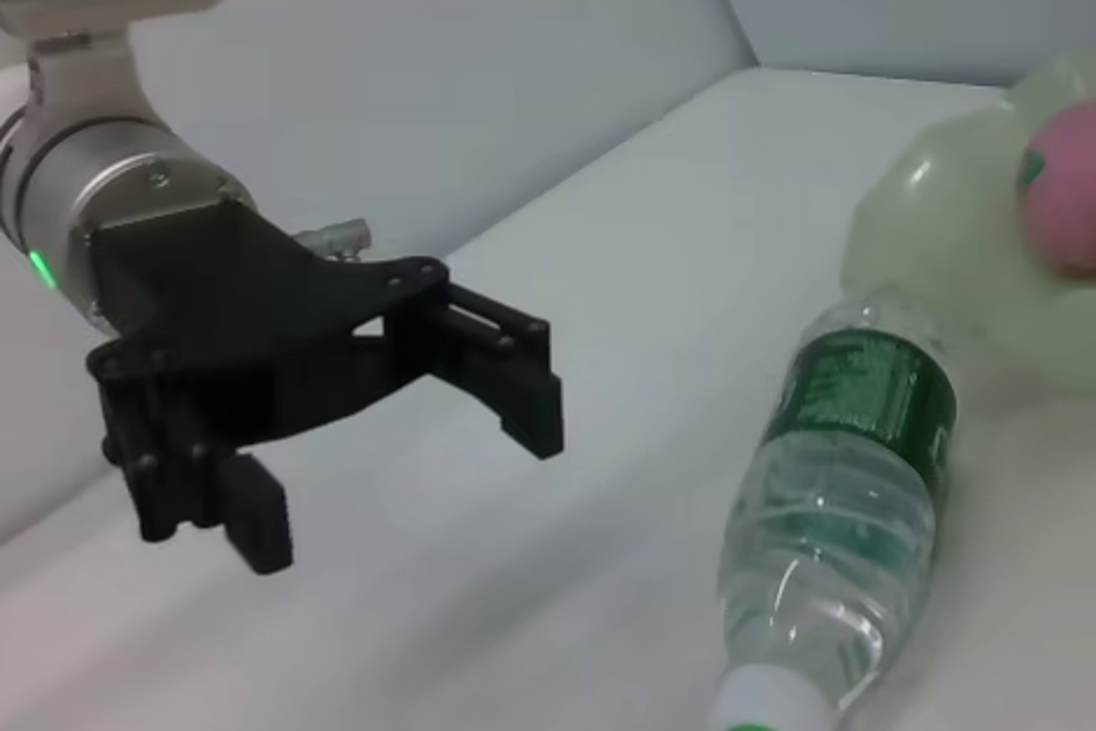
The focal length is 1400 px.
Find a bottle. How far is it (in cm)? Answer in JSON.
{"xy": [827, 559], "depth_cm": 40.0}
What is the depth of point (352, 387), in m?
0.378
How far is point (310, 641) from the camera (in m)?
0.572
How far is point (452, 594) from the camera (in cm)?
55.4
